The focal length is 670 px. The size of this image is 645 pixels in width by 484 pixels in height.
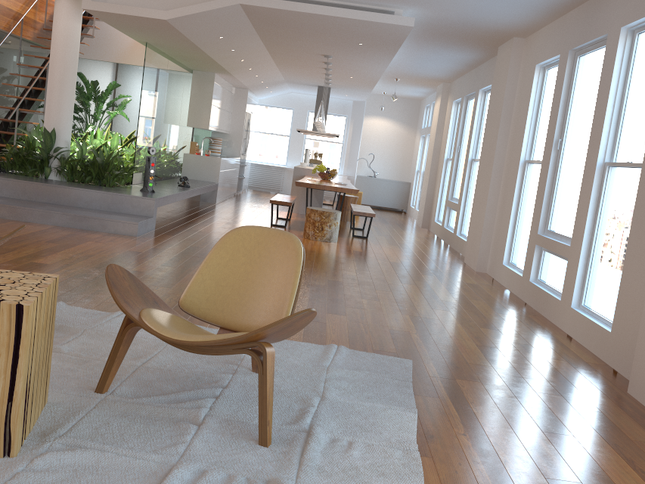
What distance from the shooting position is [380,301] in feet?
18.0

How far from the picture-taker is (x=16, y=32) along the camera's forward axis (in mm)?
9918

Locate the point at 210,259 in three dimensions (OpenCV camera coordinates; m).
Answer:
(-0.52, 0.08, 3.14)

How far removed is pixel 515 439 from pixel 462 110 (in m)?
8.43

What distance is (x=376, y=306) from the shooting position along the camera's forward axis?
5252 millimetres

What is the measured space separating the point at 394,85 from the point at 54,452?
485 inches

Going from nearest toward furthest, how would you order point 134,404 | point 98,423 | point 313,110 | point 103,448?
point 103,448 → point 98,423 → point 134,404 → point 313,110

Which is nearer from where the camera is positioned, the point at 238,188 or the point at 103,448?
the point at 103,448

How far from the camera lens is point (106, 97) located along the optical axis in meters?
11.2

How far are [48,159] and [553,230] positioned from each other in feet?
19.3

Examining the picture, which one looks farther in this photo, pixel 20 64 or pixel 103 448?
pixel 20 64

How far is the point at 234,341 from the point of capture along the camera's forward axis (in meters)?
2.48

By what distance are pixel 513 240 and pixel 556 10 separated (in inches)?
92.9

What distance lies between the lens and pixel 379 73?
1081 centimetres

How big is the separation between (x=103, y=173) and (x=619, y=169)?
19.2ft

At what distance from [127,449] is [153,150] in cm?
631

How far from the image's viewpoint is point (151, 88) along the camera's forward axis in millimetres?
9254

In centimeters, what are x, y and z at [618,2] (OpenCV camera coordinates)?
(223, -181, 506)

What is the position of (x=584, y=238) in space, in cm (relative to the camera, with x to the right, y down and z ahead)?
(200, -3, 515)

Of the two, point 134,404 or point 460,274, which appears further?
point 460,274

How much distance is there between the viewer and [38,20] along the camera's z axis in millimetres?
10591

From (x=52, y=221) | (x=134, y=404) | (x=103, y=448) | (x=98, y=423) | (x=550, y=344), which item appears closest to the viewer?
(x=103, y=448)

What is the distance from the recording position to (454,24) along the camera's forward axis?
731cm
